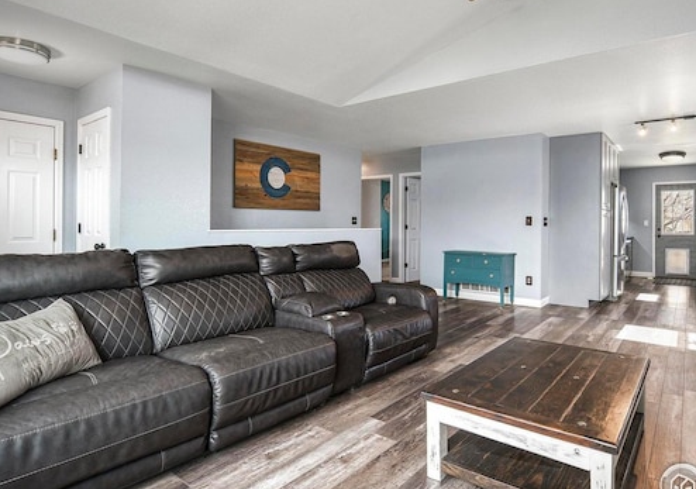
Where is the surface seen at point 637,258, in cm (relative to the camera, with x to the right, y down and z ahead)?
(616, 30, 875)

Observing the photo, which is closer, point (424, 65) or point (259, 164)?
point (424, 65)

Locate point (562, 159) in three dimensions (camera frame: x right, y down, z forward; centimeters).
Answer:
(296, -116, 572)

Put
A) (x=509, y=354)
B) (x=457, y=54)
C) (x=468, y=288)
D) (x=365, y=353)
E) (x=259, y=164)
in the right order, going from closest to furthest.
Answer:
(x=509, y=354)
(x=365, y=353)
(x=457, y=54)
(x=259, y=164)
(x=468, y=288)

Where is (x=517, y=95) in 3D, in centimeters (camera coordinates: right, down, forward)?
(158, -139, 388)

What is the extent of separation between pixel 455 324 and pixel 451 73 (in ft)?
8.45

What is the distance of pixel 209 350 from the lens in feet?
7.69

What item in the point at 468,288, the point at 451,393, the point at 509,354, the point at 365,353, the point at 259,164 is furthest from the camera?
the point at 468,288

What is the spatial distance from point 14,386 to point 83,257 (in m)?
0.91

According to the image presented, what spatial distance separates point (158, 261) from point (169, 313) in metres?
0.36

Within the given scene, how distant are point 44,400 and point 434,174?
18.9 feet

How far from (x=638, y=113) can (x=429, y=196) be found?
305 cm

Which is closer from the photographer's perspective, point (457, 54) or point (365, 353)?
point (365, 353)

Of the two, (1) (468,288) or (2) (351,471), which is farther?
(1) (468,288)

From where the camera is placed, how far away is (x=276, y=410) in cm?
233

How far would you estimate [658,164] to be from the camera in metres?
8.07

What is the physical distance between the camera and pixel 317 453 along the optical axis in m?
2.13

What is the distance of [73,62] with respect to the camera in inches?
133

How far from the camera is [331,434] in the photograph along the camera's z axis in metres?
2.31

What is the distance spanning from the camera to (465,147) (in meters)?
6.31

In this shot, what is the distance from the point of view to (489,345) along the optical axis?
3.86 meters

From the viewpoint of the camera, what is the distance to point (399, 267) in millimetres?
8318

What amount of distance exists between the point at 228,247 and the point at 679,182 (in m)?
9.16
